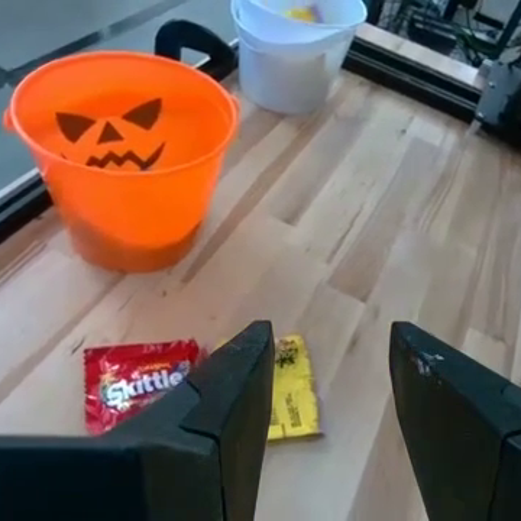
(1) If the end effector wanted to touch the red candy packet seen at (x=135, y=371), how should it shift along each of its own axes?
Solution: Left 0.117 meters, down 0.118 meters and forward 0.172 meters
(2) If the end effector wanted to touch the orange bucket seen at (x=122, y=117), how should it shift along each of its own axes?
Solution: Left 0.156 meters, up 0.037 meters and forward 0.315 meters
